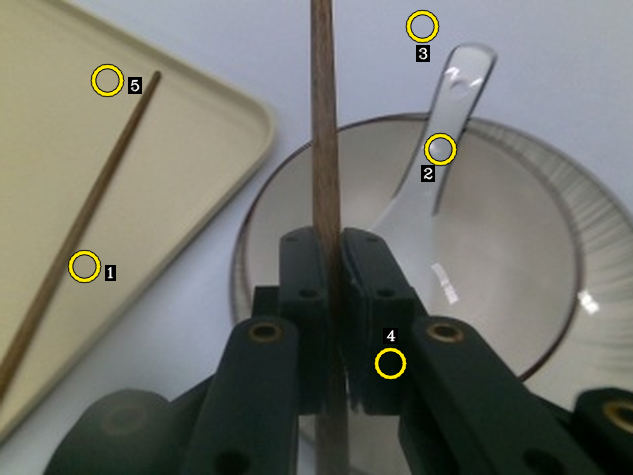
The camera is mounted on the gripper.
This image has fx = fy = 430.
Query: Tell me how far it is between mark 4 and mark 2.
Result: roughly 4.6 inches
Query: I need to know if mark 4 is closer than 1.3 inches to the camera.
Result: no
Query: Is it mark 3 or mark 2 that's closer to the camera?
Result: mark 2
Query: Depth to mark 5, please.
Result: roughly 12.2 inches
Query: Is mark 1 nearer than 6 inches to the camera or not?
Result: no
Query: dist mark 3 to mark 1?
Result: roughly 11.0 inches
